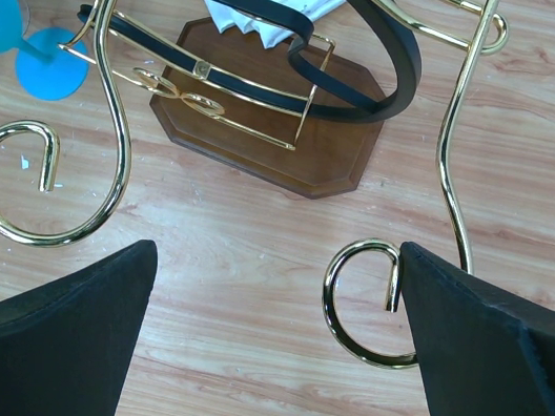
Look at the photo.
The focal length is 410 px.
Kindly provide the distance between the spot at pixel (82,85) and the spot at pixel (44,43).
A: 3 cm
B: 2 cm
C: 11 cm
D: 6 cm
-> D
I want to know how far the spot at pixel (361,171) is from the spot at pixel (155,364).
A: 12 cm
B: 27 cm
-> B
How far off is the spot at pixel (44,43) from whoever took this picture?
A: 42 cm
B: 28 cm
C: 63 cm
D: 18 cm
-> A
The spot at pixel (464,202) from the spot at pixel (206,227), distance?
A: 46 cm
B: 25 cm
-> B
